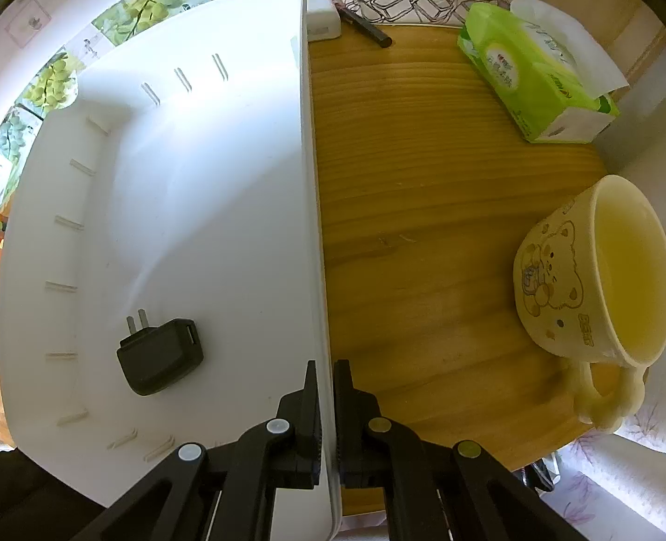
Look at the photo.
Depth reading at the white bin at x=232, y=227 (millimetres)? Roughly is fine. 177 millimeters
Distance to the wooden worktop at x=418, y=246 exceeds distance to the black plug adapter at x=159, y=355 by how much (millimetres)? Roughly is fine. 54 millimeters
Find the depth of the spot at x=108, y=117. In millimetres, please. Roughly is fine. 195 millimeters
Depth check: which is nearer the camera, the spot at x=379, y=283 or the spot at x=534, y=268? The spot at x=534, y=268
